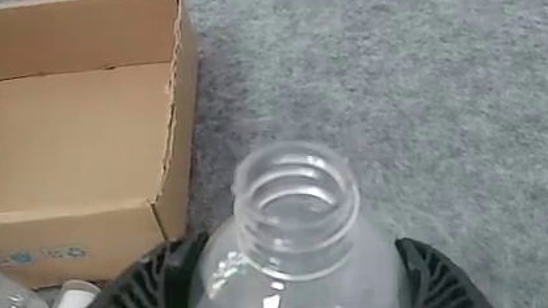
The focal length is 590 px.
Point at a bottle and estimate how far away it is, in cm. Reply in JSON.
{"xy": [298, 294], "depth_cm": 11.0}
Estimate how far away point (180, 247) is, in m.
0.124
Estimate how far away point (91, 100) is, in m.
0.355
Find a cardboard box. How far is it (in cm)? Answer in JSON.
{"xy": [33, 121], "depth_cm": 34.7}
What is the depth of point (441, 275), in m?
0.112
